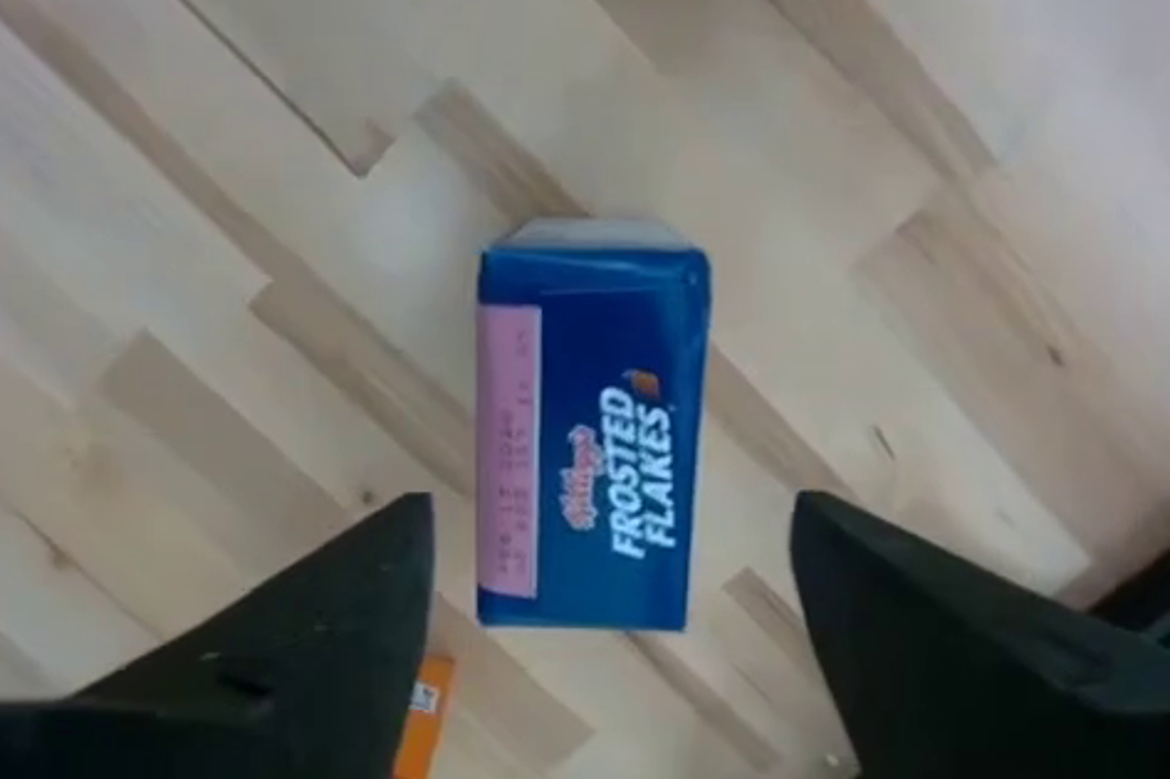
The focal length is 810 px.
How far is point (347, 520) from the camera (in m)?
0.280
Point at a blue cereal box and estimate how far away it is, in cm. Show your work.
Pixel: (592, 283)
Opposite edges: (478, 425), (698, 425)
Apparent size = 698 − 478 = 220 px
True size ≈ 3.7 cm
Distance from the camera = focal length × true size ÷ apparent size = 810 × 3.7 ÷ 220 = 13.6 cm
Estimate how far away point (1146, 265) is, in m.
0.244
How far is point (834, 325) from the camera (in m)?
0.255
